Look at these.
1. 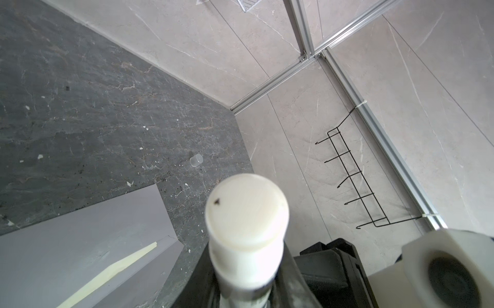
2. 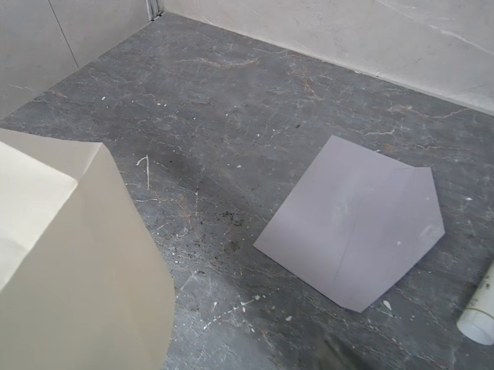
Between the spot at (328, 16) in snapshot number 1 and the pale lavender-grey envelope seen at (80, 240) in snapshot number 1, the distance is 84.3 centimeters.
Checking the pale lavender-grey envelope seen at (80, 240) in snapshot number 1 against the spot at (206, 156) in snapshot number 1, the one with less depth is the pale lavender-grey envelope seen at (80, 240) in snapshot number 1.
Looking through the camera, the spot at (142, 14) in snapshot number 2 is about 77.7 centimeters away.
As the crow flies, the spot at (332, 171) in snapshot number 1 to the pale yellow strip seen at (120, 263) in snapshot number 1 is 66.0 centimeters.
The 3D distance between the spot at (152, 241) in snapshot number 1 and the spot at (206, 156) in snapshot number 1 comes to 25.8 centimeters.
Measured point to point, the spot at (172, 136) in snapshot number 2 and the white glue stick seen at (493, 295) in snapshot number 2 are 42.5 centimeters apart.
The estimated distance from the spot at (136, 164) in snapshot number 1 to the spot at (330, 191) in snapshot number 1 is 63.4 centimeters.
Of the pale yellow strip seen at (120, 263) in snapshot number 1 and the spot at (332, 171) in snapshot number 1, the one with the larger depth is the spot at (332, 171) in snapshot number 1.
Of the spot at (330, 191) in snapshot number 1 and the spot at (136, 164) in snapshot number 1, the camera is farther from the spot at (330, 191) in snapshot number 1.
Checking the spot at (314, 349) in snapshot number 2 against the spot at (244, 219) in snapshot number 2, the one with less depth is the spot at (314, 349) in snapshot number 2.
